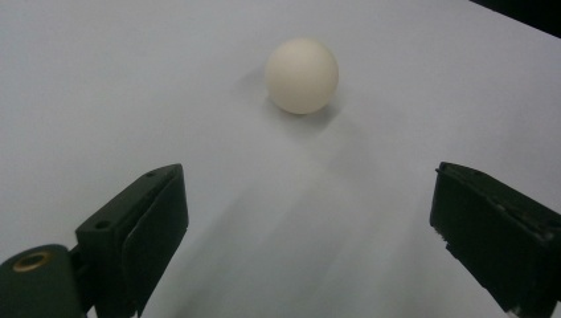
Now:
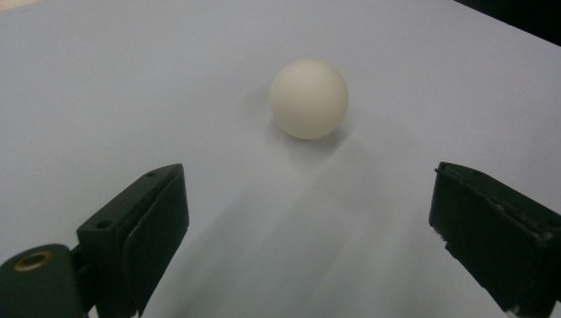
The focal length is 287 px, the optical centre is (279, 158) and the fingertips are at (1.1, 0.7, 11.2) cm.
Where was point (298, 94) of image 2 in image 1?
[292, 70]
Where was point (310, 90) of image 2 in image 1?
[303, 66]
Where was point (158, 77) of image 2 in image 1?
[158, 62]
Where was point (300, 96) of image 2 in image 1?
[294, 72]
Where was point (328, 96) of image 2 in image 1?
[320, 73]
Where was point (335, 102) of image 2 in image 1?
[326, 79]
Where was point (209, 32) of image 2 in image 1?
[207, 19]
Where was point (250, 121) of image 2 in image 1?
[247, 100]
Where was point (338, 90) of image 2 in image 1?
[329, 67]
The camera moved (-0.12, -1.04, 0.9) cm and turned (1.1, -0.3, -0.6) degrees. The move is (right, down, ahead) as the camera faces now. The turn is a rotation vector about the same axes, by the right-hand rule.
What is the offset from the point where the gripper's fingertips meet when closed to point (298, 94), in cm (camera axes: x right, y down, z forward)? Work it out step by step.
Match in image 1: (292, 70)
Lens distortion: small
With the camera's turn undone = (292, 70) rotated by (-1.1, 0.3, 0.6) degrees = (294, 76)
Shift in y = 76 - 94 = -18 px
Pixels from centre = 76 - 158 = -82 px
Depth = (focal length * move down - pixels from centre * move ahead) / shift = (287 * (-1.04) - (-82) * 0.9) / (-18) = (-298.48 - (-73.8)) / (-18) = -224.68 / (-18) = 12.5 cm
Right of the camera = (x - centre x) * depth / focal length = (298 - 279) * 12.5 / 287 = 0.8 cm
Down from the camera = (y - centre y) * depth / focal length = (94 - 158) * 12.5 / 287 = -2.8 cm
From the fingertips = (right, down, depth) - fingertips = (0.8, -2.8, 12.5) - (1.1, 0.7, 11.2) = (-0.3, -3.5, 1.3) cm
Between the fingers? no
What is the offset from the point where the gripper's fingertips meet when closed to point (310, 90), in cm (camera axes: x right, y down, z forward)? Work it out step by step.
Match in image 1: (303, 66)
Lens distortion: small
With the camera's turn undone = (303, 66) rotated by (-1.1, 0.3, 0.6) degrees = (305, 72)
Shift in y = 72 - 90 = -18 px
Pixels from centre = 72 - 158 = -86 px
Depth = (focal length * move down - pixels from centre * move ahead) / shift = (287 * (-1.04) - (-86) * 0.9) / (-18) = (-298.48 - (-77.4)) / (-18) = -221.08 / (-18) = 12.3 cm
Right of the camera = (x - centre x) * depth / focal length = (310 - 279) * 12.3 / 287 = 1.3 cm
Down from the camera = (y - centre y) * depth / focal length = (90 - 158) * 12.3 / 287 = -2.9 cm
From the fingertips = (right, down, depth) - fingertips = (1.3, -2.9, 12.3) - (1.1, 0.7, 11.2) = (0.2, -3.6, 1.1) cm
Between the fingers? no
